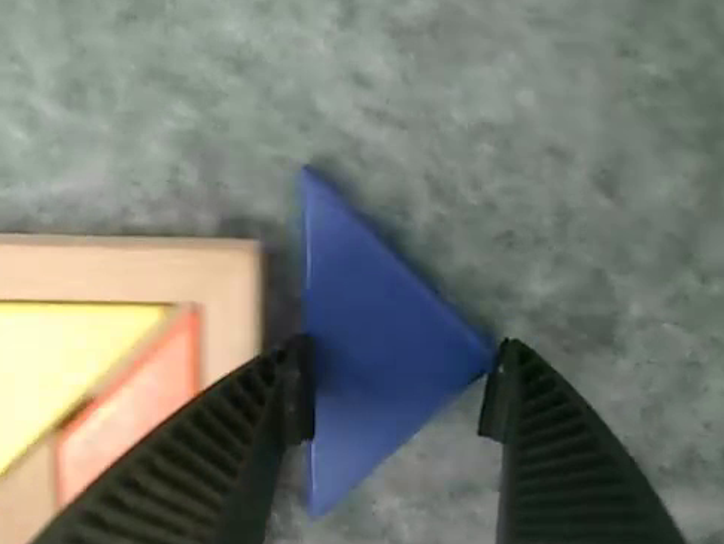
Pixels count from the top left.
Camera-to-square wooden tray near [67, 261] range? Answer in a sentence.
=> The z-distance from the camera to the square wooden tray near [67, 261] is 4.4 inches.
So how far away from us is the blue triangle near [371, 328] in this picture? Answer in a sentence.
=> The range from the camera to the blue triangle near [371, 328] is 4.6 inches.
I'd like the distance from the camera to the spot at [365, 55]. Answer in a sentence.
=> From the lens, the spot at [365, 55] is about 4.5 inches away.
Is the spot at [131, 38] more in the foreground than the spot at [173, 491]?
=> no
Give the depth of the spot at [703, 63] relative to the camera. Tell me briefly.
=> The spot at [703, 63] is at a depth of 4.6 inches.
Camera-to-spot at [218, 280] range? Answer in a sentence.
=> Along the camera's viewing axis, the spot at [218, 280] is 4.5 inches out.
